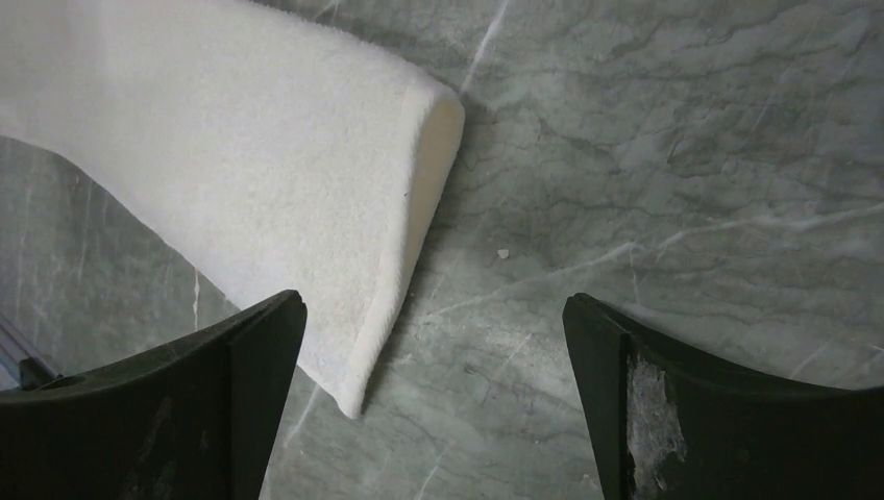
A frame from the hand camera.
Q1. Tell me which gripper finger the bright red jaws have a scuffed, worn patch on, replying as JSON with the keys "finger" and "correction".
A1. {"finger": "right", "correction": "The jaws are black, not bright red."}

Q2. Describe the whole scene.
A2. A pale, fuzzy cloth lies folded on a grey-green, marble-like surface with light and dark veins. Two dark gripper fingers reach in from the bottom corners, with the left one close to the cloth. A thin dark object is partly visible at the left edge.

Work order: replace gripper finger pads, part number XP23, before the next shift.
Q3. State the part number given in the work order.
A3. The part number is XP23.

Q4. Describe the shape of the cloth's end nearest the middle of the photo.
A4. Folded over, with pointed corners

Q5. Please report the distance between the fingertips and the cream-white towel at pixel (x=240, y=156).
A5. Around 0.155 m.

